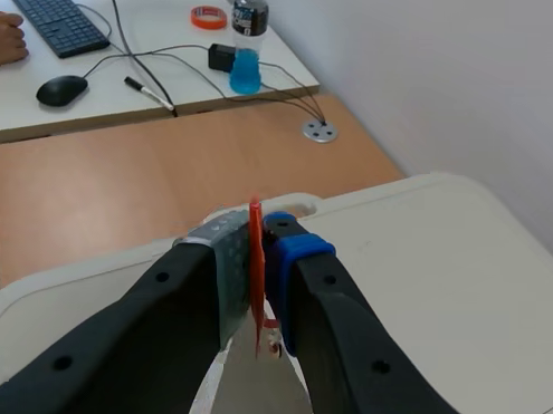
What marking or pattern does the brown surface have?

A faint wood grain

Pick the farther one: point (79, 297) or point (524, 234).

point (524, 234)

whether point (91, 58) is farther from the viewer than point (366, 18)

yes

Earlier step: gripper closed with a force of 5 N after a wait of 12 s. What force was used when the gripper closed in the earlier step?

The gripper closed with a force of 5 N.

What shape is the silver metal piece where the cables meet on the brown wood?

It is round.

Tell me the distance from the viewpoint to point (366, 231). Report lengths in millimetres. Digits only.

449

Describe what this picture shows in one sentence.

A dark gripper holds a thin red object above a pale surface, with a desk behind it holding a keyboard, a mouse, cables, a bottle and a roll of tape.

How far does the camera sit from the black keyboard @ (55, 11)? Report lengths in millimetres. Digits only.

1062

